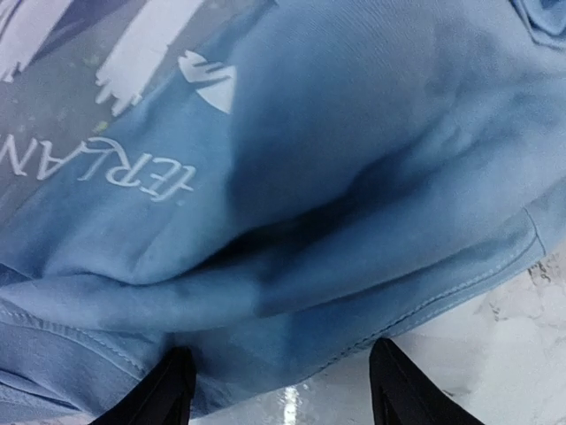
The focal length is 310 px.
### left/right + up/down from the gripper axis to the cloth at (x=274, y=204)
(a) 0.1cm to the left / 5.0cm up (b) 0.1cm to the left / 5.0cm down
(a) 0.1cm to the left / 5.0cm up

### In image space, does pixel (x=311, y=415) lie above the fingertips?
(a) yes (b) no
(b) no

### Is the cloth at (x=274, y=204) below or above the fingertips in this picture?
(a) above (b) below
(a) above

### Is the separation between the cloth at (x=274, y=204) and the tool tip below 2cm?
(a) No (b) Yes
(a) No

